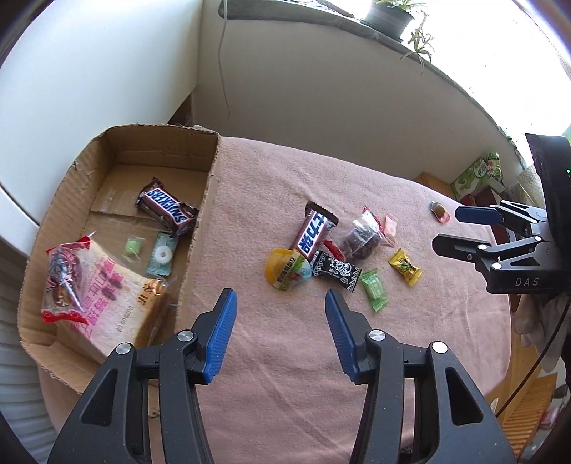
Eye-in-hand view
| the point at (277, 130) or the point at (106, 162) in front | the point at (106, 162) |
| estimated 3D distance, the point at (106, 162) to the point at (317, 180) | 0.283m |
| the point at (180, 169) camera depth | 0.240m |
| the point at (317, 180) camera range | 0.281m |
